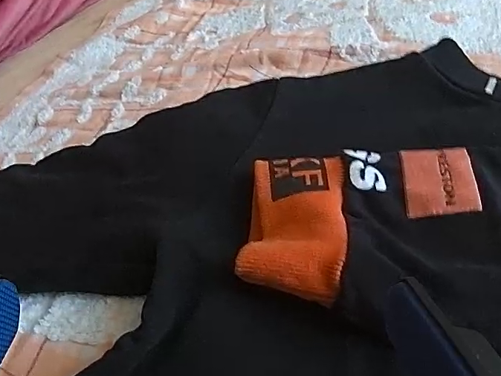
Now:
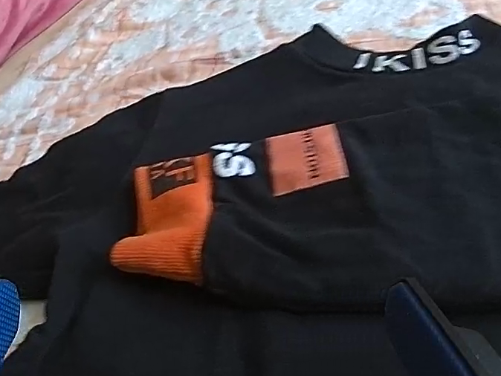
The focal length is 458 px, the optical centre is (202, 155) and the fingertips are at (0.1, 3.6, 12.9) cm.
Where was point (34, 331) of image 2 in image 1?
[127, 338]
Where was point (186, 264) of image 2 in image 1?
[323, 284]
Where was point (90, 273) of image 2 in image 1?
[197, 278]
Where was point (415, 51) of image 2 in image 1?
out of view
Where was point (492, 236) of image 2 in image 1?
out of view
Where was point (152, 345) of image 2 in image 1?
[273, 371]
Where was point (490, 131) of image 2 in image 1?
out of view
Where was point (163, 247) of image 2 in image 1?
[296, 260]
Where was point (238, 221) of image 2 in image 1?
[377, 242]
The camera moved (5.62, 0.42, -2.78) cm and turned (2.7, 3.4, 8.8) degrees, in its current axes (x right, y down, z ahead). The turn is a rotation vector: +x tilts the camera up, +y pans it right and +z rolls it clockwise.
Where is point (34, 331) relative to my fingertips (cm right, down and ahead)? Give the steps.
In image 1: (127, 338)
Lens distortion: too large to triangulate
Estimated depth ≈ 21.3 cm
Right of the camera ≈ -8.7 cm
Down from the camera ≈ 9.1 cm
From the fingertips = (right, down, depth) - fingertips = (-8.7, 9.1, 21.3) - (0.1, 3.6, 12.9) = (-8.8, 5.5, 8.4) cm
Between the fingers? no
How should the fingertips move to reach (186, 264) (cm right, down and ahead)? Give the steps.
In image 1: (323, 284)
Lens distortion: small
Without the rotation = (323, 284) rotated by (-2.7, -3.4, -8.8) degrees = (316, 287)
Disparity in x = 316 - 186 = 130 px
Pixels from centre = 316 - 202 = 114 px
Depth = (focal length · move right - pixels from centre · move ahead) / disparity = (458 · 5.62 - 114 · (-2.78)) / 130 = (2573.96 - (-316.92)) / 130 = 2890.88 / 130 = 22.2 cm
Right of the camera = (x - centre x) · depth / focal length = (186 - 202) · 22.2 / 458 = -0.8 cm
Down from the camera = (y - centre y) · depth / focal length = (264 - 155) · 22.2 / 458 = 5.3 cm
From the fingertips = (right, down, depth) - fingertips = (-0.8, 5.3, 22.2) - (0.1, 3.6, 12.9) = (-0.9, 1.7, 9.3) cm
Between the fingers? no
